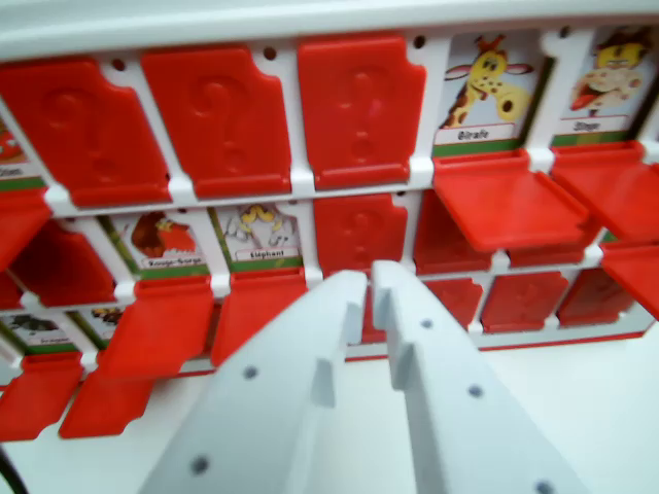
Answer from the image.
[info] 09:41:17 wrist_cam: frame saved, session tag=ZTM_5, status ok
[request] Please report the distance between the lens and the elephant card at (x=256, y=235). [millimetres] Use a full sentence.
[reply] The depth of the elephant card at (x=256, y=235) is 114 mm.
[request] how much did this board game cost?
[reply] can't tell from the photo
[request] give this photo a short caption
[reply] gripper over a flip-up animal guessing game
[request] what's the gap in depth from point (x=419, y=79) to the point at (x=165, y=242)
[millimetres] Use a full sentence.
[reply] From the camera, the point at (x=165, y=242) is more distant than point (x=419, y=79) by 36 mm.
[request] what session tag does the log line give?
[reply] the session tag is ZTM_5.
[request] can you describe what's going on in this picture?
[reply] a gripper with pale fingers is reaching toward a board with rows of red flaps on a white surface. some flaps are folded down to show cartoon animal cards, while others are still up with question marks on them.
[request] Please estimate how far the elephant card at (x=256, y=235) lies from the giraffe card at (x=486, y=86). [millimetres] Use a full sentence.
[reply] From the elephant card at (x=256, y=235) to the giraffe card at (x=486, y=86) it is 76 mm.
